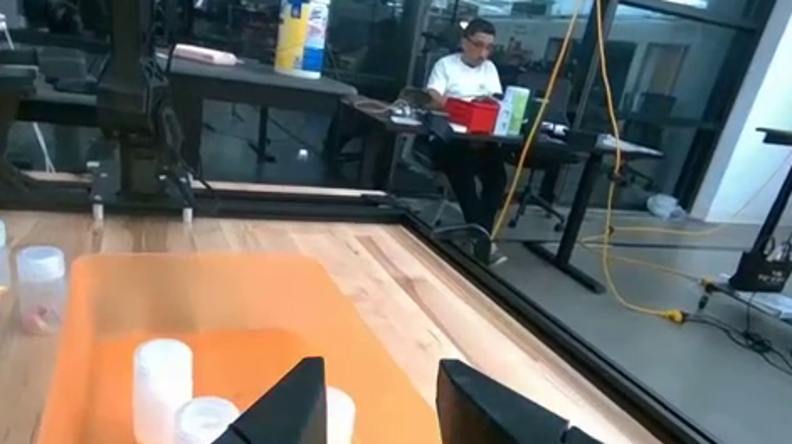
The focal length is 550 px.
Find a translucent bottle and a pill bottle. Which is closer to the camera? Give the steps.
Translucent bottle: at (42, 261), depth ≈ 40.2 cm
Pill bottle: at (205, 416), depth ≈ 26.2 cm
Comparison: 26.2 < 40.2
Closer: pill bottle
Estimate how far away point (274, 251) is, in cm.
64.6
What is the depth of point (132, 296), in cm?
42.4
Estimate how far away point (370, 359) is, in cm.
35.3
